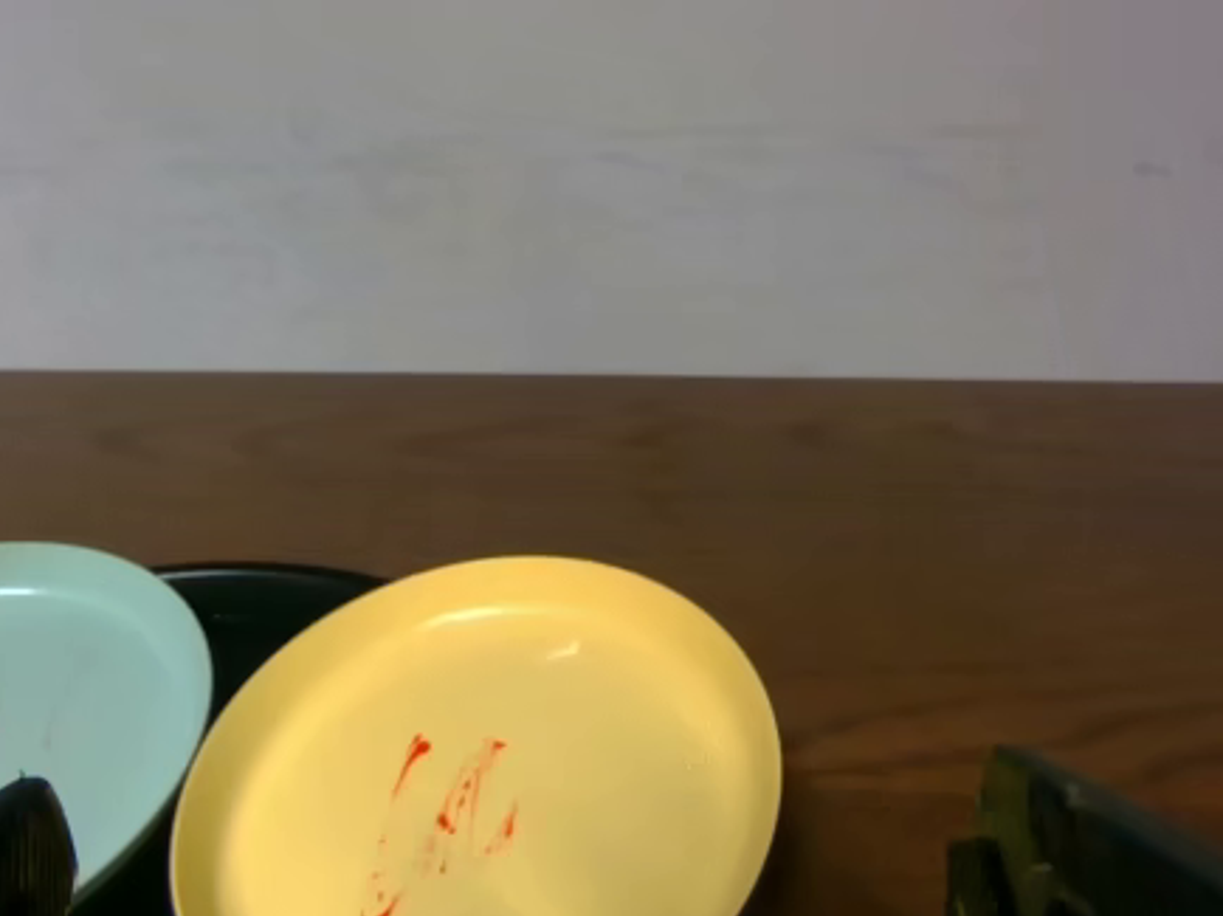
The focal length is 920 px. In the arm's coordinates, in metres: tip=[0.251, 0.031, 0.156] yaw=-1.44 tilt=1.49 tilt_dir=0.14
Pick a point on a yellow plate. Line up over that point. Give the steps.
Yellow plate: at (480, 804)
Where the gripper would land: below the image
Error right in the image ~ -0.011 m
Error up in the image ~ 0.136 m
Image right, in the arm's axes = (cos(yaw), sin(yaw)) = (cos(-1.44), sin(-1.44)) = (0.130, -0.991)
Image up, in the arm's axes = (-sin(yaw), cos(yaw)) = (0.991, 0.130)
Move = error right * image right + error up * image up = -0.011 * (0.130, -0.991) + 0.136 * (0.991, 0.130) = (0.133, 0.029) m
New position = tip + move = (0.251, 0.031) + (0.133, 0.029) = (0.384, 0.060) m
Distance to move = sqrt(0.133**2 + 0.029**2) = 0.136 m
Lined up already (within 0.02 m)? 0.136 >= 0.02, so no
